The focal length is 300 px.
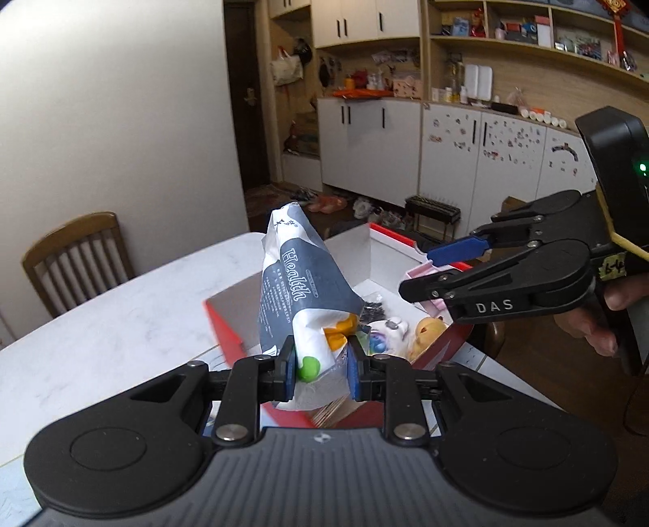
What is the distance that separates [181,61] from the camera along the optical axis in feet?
2.986

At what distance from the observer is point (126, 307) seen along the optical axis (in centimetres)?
48.9

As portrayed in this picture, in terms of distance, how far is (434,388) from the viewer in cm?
9.0

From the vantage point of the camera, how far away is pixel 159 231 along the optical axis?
116.3 centimetres

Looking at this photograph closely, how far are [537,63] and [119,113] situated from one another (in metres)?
2.221

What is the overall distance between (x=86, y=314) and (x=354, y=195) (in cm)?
244.7

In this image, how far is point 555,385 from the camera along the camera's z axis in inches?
40.17

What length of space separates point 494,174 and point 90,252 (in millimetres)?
2101

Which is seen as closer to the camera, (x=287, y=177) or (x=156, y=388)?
(x=156, y=388)

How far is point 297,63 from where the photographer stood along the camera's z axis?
8.159 ft

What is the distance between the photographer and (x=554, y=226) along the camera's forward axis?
0.474ft

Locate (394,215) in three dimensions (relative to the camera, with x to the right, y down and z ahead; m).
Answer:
(0.561, -0.421, 2.264)

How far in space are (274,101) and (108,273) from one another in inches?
95.98

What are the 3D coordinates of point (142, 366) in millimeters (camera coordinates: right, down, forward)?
(-262, 141, 376)

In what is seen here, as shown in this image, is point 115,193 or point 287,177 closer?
point 115,193

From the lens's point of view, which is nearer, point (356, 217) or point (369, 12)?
point (369, 12)

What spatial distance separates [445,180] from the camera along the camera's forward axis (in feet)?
5.976

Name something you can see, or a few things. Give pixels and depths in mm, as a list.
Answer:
- soft tissue pack (292,283): 146 mm
- white marbled table (113,324): 448 mm
- yellow round toy (426,330): 352 mm
